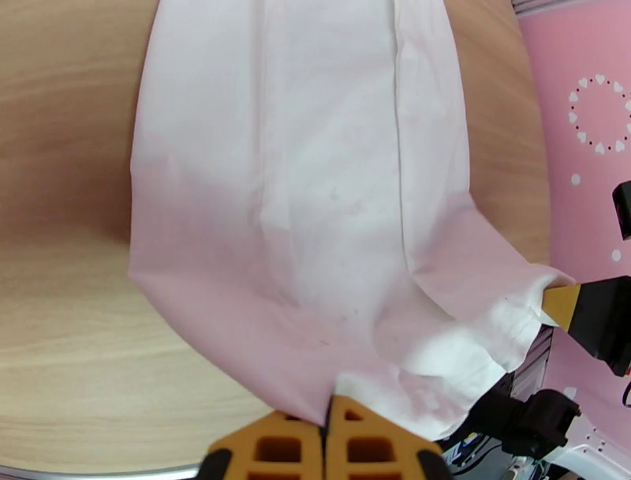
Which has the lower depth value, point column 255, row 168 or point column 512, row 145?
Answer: point column 255, row 168
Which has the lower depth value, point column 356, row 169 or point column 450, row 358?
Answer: point column 450, row 358
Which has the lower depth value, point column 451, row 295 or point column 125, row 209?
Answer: point column 125, row 209
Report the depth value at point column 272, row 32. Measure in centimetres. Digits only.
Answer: 21
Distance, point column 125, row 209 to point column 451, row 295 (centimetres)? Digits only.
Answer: 23
